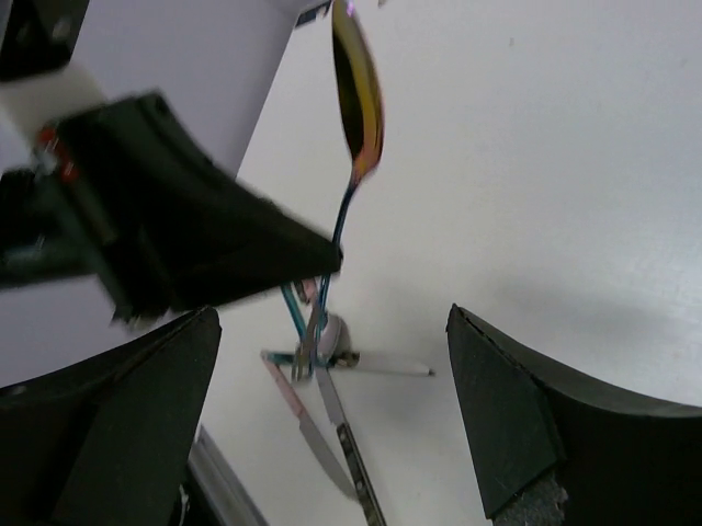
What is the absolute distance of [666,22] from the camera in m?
0.296

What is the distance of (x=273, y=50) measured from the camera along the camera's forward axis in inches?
32.04

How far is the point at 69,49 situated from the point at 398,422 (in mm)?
329

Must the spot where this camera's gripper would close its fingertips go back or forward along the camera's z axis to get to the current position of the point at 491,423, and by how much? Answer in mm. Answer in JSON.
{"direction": "back", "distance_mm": 46}

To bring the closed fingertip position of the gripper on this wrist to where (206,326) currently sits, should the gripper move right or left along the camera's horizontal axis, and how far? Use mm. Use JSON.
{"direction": "left", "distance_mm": 39}

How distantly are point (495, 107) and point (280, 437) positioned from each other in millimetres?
401

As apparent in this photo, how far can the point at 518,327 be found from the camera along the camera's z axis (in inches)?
12.23

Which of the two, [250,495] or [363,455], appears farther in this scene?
[250,495]

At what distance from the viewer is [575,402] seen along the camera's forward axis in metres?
0.070

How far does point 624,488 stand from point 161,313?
0.642ft

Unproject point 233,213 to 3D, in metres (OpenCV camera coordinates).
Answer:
(-0.053, -0.025, 0.193)

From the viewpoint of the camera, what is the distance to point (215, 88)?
0.765 m

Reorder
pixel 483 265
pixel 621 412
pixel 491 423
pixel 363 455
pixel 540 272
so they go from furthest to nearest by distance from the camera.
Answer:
pixel 363 455
pixel 483 265
pixel 540 272
pixel 491 423
pixel 621 412

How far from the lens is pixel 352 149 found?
181 mm

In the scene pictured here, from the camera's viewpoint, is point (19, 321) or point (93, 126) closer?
point (93, 126)

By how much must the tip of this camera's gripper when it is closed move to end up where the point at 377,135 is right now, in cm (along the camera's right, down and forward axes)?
(1.7, -7.0, 2.2)

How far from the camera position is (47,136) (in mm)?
159

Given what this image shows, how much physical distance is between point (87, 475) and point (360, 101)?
144 millimetres

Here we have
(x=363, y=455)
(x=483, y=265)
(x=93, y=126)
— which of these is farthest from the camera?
(x=363, y=455)

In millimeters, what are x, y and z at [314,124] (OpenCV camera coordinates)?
(-54, -211, 622)

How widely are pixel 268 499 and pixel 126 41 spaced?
696 millimetres

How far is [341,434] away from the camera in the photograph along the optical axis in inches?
15.68

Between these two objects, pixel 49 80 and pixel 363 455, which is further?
pixel 363 455

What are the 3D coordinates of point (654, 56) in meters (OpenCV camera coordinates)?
(0.210, -0.148, 0.295)

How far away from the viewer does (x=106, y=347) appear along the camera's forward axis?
0.748 meters

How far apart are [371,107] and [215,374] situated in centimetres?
54.7

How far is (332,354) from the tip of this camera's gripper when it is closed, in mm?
303
